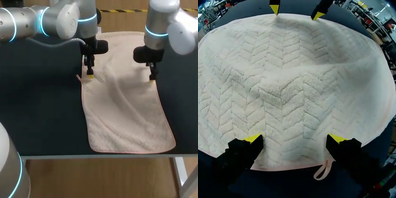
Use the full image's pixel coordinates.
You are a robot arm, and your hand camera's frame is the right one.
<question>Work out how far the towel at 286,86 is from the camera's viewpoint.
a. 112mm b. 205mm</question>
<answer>a.</answer>
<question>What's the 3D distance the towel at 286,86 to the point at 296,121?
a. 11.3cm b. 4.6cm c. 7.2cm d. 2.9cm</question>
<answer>b.</answer>
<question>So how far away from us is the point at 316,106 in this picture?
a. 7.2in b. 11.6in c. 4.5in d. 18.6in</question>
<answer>c.</answer>
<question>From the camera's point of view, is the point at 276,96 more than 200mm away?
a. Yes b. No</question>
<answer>b.</answer>
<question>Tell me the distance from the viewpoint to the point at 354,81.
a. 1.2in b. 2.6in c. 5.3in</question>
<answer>c.</answer>
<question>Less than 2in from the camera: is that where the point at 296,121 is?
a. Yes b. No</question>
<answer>b.</answer>
